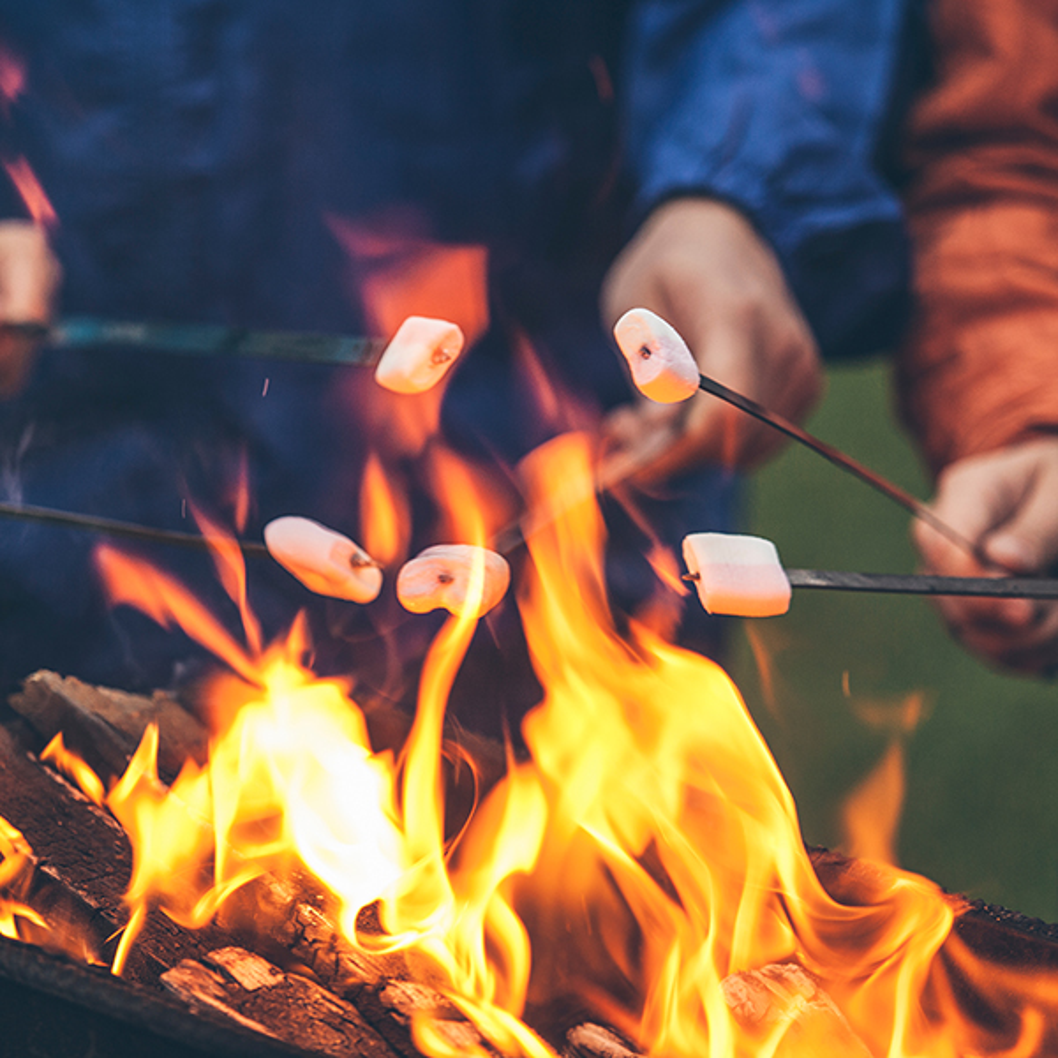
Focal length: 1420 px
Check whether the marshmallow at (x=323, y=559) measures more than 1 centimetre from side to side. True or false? True.
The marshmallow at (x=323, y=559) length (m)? 0.043 metres.
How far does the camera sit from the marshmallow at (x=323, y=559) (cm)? 46.2 centimetres.
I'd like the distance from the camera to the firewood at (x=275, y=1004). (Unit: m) 0.406 metres.
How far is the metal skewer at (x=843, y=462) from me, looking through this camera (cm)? 48.4 centimetres.
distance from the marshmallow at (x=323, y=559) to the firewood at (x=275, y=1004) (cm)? 13.8 centimetres.
